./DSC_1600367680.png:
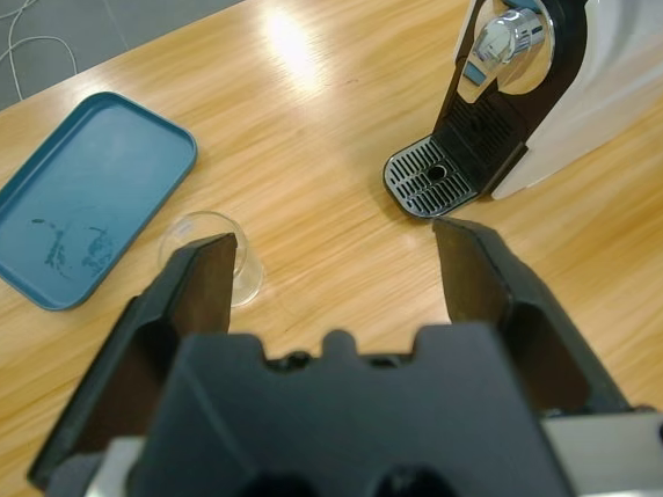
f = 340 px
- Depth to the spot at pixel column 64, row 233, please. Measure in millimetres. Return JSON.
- {"value_mm": 374}
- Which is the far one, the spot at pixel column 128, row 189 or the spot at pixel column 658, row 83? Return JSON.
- {"value": "spot at pixel column 128, row 189"}
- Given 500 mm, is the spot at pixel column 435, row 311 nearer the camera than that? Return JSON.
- {"value": true}
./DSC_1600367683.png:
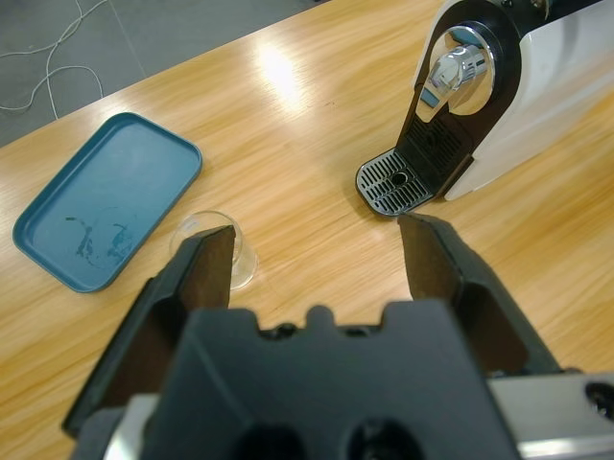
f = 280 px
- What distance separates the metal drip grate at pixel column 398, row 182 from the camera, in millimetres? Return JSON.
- {"value_mm": 360}
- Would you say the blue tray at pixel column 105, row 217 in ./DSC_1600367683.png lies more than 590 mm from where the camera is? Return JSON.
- {"value": false}
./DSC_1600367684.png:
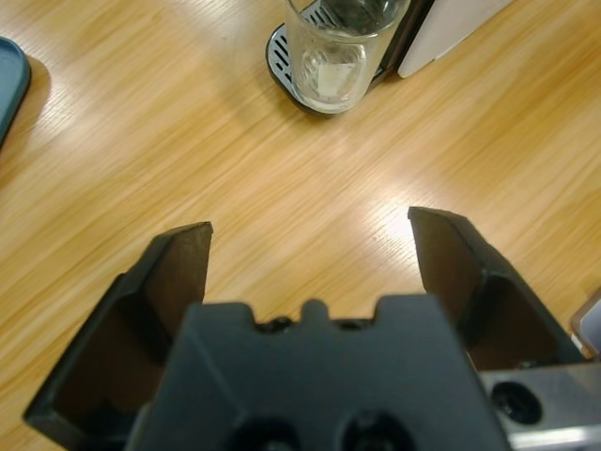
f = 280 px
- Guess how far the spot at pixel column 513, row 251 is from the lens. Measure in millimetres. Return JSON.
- {"value_mm": 255}
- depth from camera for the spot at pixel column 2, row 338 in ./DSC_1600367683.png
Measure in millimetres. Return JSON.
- {"value_mm": 336}
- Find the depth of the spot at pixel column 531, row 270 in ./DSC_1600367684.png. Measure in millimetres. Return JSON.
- {"value_mm": 254}
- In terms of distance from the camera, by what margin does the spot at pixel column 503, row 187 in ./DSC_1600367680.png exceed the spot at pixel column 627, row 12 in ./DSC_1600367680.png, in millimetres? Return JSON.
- {"value_mm": 153}
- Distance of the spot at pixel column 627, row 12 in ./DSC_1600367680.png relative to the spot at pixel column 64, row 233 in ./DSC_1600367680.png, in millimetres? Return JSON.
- {"value_mm": 505}
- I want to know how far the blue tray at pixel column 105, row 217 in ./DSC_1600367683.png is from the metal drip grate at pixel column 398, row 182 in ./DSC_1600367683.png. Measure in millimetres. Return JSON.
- {"value_mm": 389}
